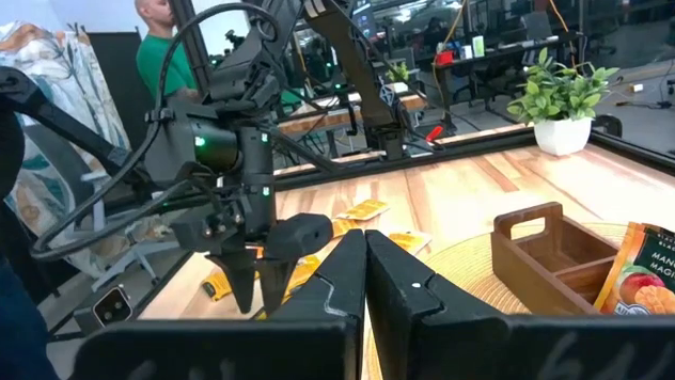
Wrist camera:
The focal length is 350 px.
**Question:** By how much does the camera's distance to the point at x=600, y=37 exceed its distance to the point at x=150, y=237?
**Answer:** About 1.29 m

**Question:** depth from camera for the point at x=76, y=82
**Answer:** About 2.60 m

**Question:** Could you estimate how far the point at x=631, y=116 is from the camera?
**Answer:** About 3.36 m

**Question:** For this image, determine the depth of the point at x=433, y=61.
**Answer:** About 4.11 m

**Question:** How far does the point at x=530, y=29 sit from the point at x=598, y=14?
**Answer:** About 0.89 m

